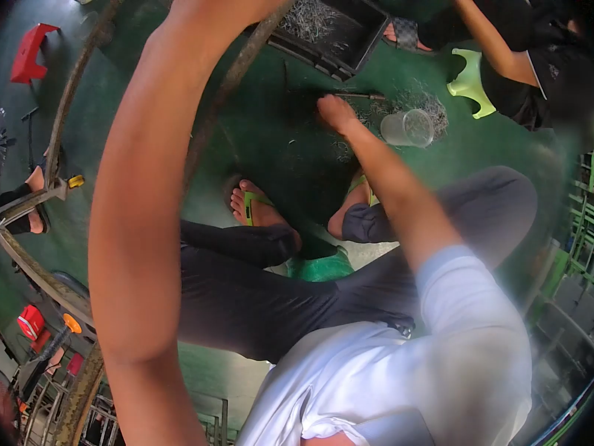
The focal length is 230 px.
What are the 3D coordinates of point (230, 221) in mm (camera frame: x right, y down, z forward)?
(-184, -5, 613)

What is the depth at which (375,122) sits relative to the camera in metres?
0.60

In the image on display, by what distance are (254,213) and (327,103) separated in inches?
13.08

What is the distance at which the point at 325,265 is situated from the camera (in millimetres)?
611

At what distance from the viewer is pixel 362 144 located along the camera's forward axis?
1.360 feet

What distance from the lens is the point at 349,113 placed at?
1.538ft

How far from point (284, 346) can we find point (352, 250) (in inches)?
17.86

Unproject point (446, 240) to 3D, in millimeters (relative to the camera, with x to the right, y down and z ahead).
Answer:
(181, 22, 233)

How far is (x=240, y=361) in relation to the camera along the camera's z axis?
888mm

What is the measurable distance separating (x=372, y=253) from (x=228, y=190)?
1.705 feet

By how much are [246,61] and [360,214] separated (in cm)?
45.3

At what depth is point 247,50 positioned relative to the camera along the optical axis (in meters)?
0.36

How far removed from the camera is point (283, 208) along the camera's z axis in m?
0.63

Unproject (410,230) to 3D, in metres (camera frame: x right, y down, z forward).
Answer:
(0.151, 0.010, 0.276)

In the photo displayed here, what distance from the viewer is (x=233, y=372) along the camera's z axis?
34.88 inches

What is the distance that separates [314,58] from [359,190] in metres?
0.38

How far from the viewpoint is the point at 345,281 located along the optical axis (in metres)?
0.46

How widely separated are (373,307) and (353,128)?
370mm
